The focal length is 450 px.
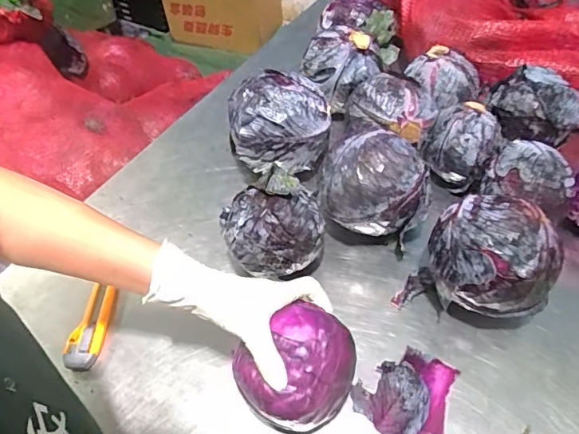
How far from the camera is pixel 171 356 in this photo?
531 millimetres

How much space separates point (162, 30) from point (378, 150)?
2211 mm

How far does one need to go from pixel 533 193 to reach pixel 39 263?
0.55 metres

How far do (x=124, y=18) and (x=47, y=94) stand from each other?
1.73 m

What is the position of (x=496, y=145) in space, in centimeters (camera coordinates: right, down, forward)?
(28.8, -9.9, 62.9)

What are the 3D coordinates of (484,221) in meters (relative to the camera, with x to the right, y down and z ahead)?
(0.206, 0.005, 0.477)

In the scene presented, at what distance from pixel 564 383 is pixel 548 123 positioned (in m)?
0.37

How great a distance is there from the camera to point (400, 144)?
0.56 m

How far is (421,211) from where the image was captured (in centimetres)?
56.4

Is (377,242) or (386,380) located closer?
(386,380)

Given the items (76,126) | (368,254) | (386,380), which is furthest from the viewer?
(76,126)

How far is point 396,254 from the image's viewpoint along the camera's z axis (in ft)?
2.02

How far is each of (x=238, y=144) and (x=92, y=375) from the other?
34.2 centimetres

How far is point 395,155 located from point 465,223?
11.9 cm

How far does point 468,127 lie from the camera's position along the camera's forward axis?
63.3cm

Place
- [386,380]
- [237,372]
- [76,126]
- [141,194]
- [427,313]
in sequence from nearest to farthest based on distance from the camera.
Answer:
[237,372], [386,380], [427,313], [141,194], [76,126]

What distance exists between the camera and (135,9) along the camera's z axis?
2.38m

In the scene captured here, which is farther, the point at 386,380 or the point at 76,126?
the point at 76,126

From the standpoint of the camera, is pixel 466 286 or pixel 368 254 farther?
pixel 368 254

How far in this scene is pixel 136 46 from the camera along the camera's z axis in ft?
4.48

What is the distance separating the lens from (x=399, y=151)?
1.814 ft

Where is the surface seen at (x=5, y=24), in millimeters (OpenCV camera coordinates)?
(-642, -435, 1020)

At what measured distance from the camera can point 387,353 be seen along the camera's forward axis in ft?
1.72
